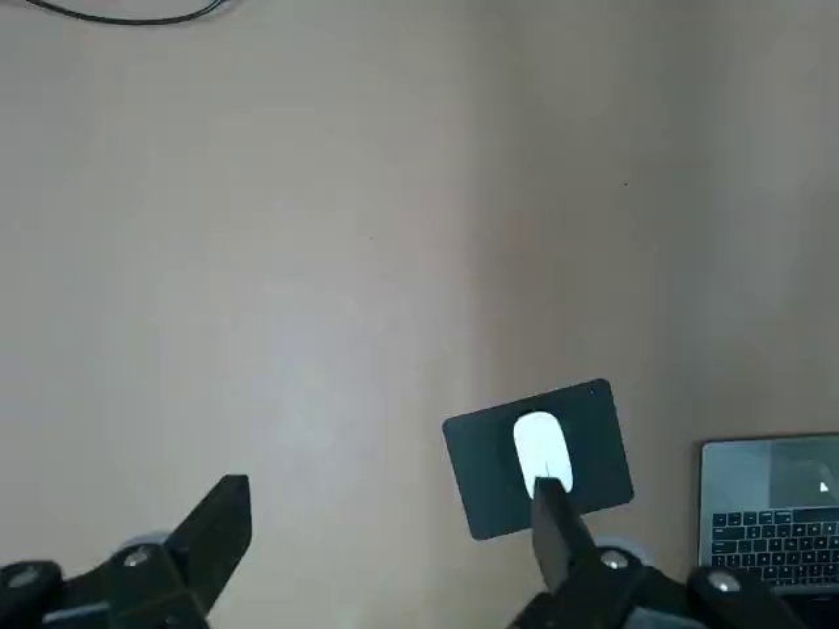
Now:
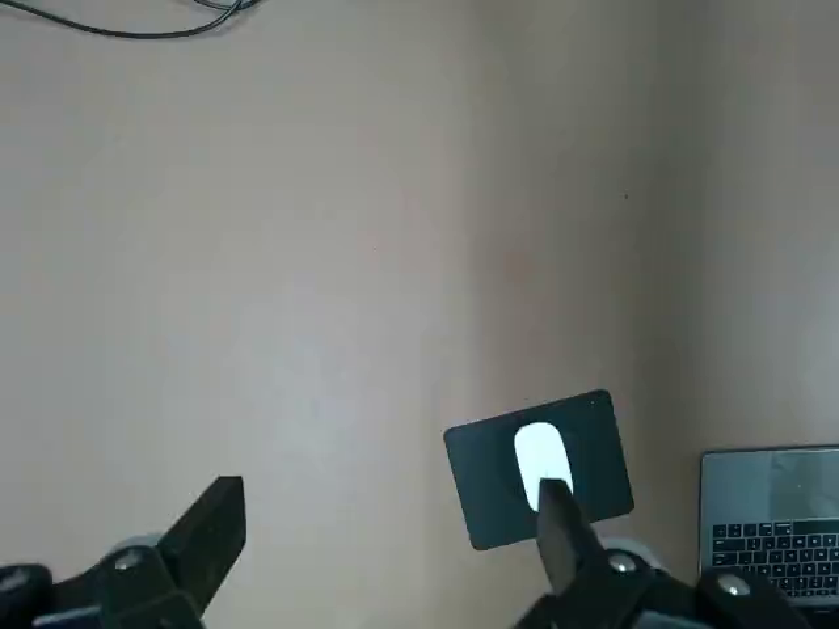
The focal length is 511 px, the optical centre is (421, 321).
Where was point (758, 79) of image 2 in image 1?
[760, 63]
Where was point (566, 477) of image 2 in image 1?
[563, 471]
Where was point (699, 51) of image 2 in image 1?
[700, 35]
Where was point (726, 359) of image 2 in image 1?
[727, 348]
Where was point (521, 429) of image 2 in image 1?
[520, 418]
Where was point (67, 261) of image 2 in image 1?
[61, 252]
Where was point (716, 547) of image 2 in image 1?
[715, 535]
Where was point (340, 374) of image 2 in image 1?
[338, 364]
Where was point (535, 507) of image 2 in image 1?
[532, 500]
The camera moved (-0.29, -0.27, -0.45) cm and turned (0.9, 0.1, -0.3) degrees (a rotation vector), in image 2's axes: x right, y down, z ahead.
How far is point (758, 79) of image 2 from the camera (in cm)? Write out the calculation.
Match in image 1: (760, 63)
Lens distortion: small
With the camera's turn undone = (760, 63) rotated by (-0.9, -0.1, 0.3) degrees = (757, 75)
Disparity in y = 75 - 79 = -4 px, too small to triangulate
Estimated depth ~ 57.0 cm
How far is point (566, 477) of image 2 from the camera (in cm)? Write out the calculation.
Match in image 1: (563, 471)
Lens distortion: small
With the camera's turn undone = (563, 471) rotated by (-0.9, -0.1, 0.3) degrees = (562, 480)
Disparity in x = 562 - 566 = -4 px, too small to triangulate
Estimated depth ~ 59.7 cm
